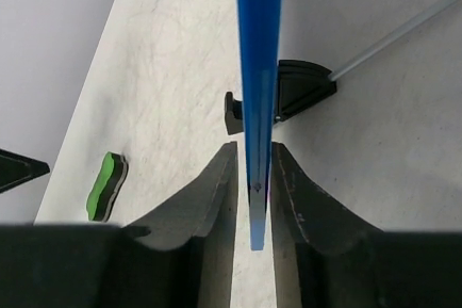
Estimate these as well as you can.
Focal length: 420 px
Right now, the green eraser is 0.326 meters from the gripper tips.
